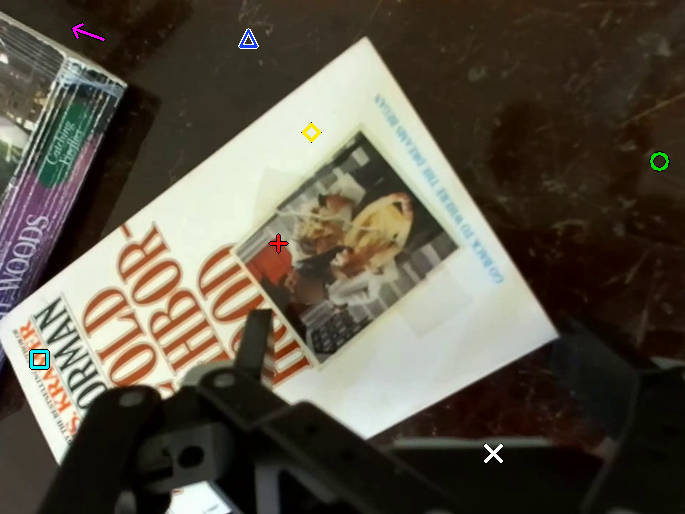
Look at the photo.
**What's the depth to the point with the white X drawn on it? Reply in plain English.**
Roughly 0.095 m from the viewpoint.

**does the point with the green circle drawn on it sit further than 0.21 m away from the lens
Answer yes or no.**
No.

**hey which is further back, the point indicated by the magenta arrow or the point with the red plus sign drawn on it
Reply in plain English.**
That would be the point indicated by the magenta arrow.

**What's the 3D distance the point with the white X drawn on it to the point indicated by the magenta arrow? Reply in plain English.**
They're about 0.227 m apart.

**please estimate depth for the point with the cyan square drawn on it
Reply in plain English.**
About 0.204 m from the camera.

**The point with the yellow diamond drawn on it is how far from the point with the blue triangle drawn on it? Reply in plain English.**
It comes to 0.046 m.

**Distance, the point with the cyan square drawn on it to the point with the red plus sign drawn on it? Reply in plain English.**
roughly 0.110 m

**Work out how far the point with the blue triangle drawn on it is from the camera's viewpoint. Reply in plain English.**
The point with the blue triangle drawn on it sits about 0.195 m away.

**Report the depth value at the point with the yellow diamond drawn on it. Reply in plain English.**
0.185 m or so.

